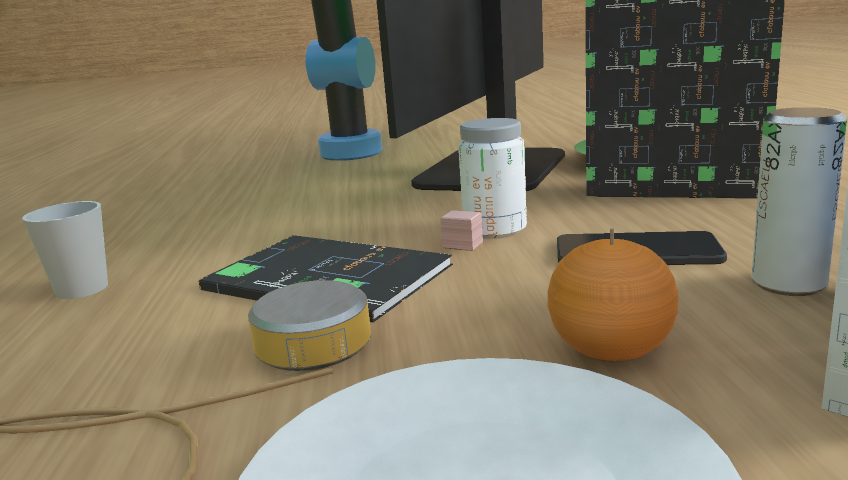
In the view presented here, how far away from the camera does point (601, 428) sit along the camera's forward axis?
1.219 ft

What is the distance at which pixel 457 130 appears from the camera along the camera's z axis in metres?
1.311

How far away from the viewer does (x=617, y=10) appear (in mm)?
745

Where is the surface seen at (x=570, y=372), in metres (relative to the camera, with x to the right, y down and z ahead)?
(0.087, 0.078, 0.414)

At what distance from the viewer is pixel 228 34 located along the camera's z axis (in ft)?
11.638

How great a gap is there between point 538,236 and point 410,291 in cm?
17.6

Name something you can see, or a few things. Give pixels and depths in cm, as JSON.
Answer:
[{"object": "monitor", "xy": [459, 70], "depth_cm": 83.0}, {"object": "block", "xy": [461, 230], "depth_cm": 67.3}]

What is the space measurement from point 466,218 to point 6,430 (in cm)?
40.5

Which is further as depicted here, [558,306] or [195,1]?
[195,1]

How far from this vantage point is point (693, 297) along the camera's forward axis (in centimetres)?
53.7

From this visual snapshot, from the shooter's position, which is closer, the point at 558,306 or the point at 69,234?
the point at 558,306

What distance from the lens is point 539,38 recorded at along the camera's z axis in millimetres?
1178

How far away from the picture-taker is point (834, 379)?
1.238ft

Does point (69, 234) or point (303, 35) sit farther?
point (303, 35)

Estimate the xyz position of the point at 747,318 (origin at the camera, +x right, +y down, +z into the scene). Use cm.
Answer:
(23.0, 5.6, 49.7)

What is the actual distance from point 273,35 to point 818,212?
3.402 meters

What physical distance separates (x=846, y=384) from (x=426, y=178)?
0.619 metres

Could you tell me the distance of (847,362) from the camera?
370 mm
